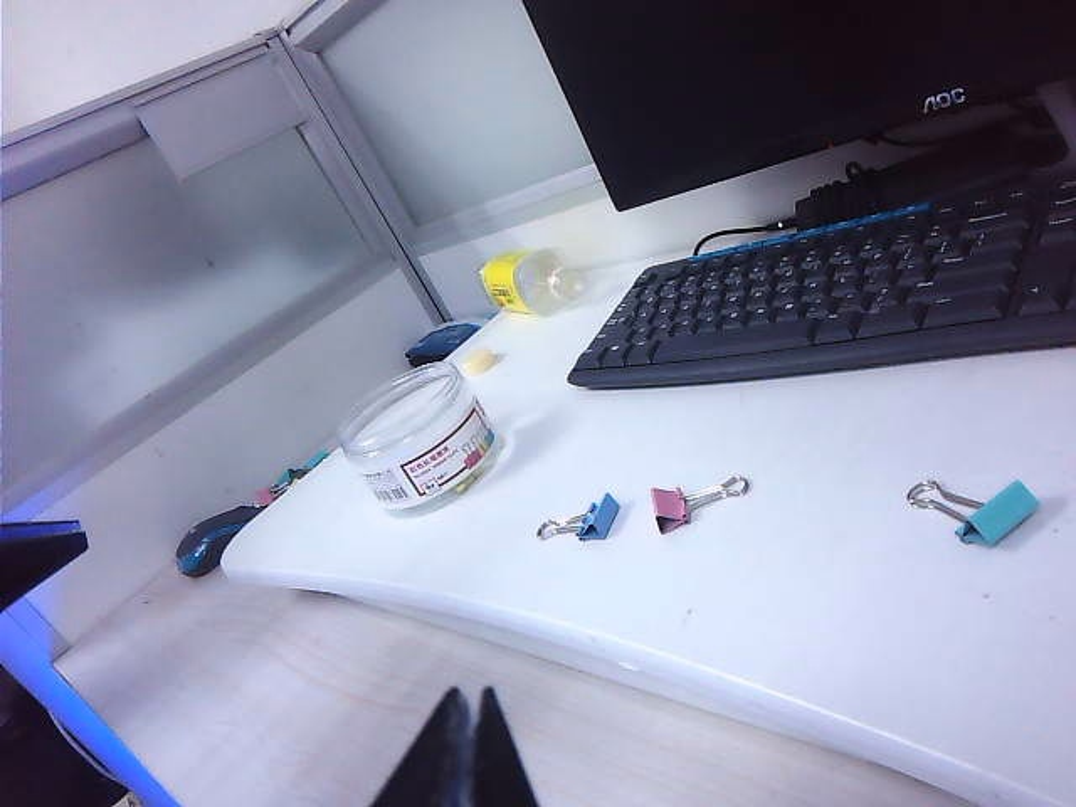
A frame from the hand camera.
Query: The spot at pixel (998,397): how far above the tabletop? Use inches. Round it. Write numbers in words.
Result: zero inches
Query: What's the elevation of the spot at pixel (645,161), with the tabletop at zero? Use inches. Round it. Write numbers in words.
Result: four inches
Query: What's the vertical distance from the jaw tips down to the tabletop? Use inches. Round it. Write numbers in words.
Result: six inches
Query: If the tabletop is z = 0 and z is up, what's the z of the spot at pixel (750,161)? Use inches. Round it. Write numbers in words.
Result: three inches
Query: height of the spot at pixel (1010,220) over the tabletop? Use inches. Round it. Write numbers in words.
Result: one inch
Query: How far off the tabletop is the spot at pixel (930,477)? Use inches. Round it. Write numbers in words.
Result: zero inches
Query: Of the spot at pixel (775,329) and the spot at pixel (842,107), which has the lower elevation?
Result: the spot at pixel (775,329)
